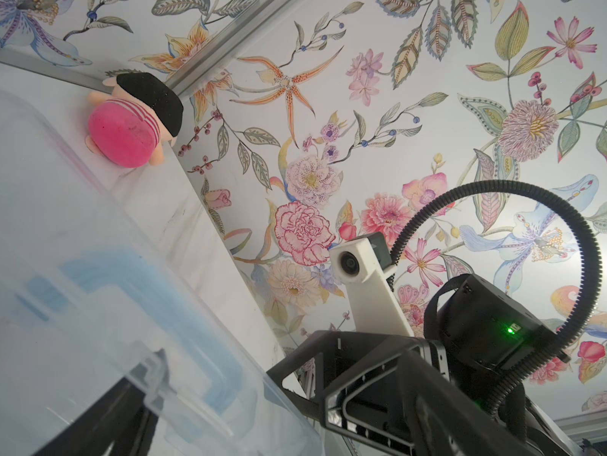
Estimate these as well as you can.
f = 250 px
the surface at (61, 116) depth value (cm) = 31.9
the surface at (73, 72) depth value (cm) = 38.2
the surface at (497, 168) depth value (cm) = 53.2
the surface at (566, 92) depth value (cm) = 49.0
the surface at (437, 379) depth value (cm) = 8.1
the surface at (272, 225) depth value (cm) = 61.8
